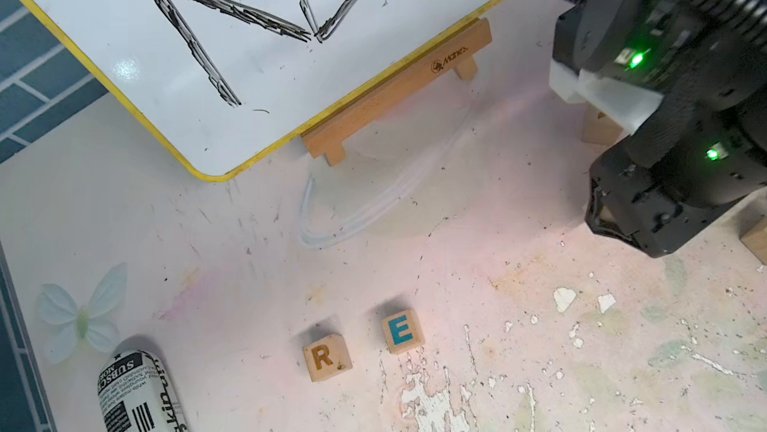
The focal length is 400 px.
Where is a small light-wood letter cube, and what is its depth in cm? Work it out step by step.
Location: (328, 356)
Endpoints: (306, 365), (347, 350)
Size in pixels = √((347 - 306)² + (365 - 350)²) = 44 px
Actual size ≈ 3.6 cm
Distance = focal length × actual size / size in pixels = 400 × 3.6 / 44 = 32.7 cm
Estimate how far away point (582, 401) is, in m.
0.336
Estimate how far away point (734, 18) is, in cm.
11.0
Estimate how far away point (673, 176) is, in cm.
21.2
